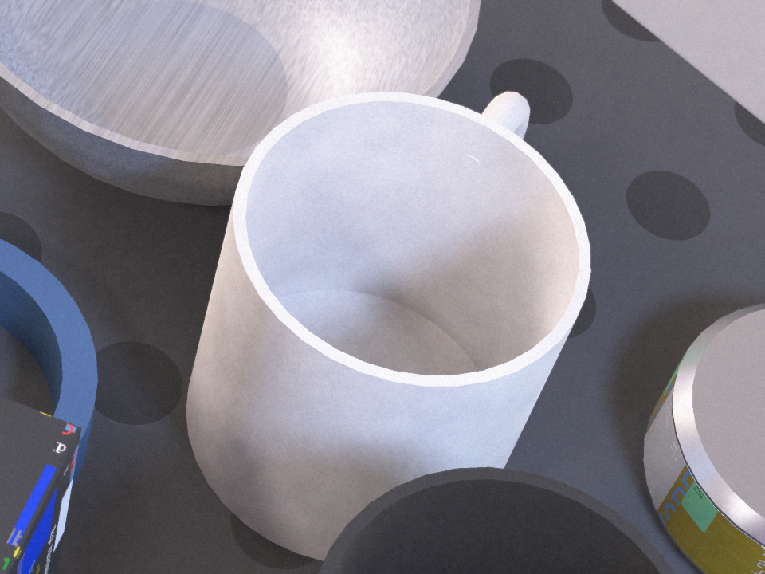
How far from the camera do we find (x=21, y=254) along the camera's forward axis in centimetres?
56.5

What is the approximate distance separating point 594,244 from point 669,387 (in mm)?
71

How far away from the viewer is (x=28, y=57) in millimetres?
622

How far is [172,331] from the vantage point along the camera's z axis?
0.59 metres

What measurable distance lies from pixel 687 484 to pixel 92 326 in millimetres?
166

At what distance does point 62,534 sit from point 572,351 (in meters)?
0.19

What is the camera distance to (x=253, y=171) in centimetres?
51.6

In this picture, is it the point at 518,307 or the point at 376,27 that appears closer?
the point at 518,307

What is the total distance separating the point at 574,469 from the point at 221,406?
0.357ft

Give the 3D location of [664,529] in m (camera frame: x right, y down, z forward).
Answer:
(0.077, 0.066, 0.585)

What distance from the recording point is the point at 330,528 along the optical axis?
1.785 feet

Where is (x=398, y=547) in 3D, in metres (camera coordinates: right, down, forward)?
(0.003, 0.057, 0.471)

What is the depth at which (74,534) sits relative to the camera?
0.55 metres

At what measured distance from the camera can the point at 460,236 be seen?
0.57m

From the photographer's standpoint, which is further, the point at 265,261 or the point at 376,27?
the point at 376,27

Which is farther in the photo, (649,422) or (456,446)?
(649,422)

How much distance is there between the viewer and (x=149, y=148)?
0.55 metres
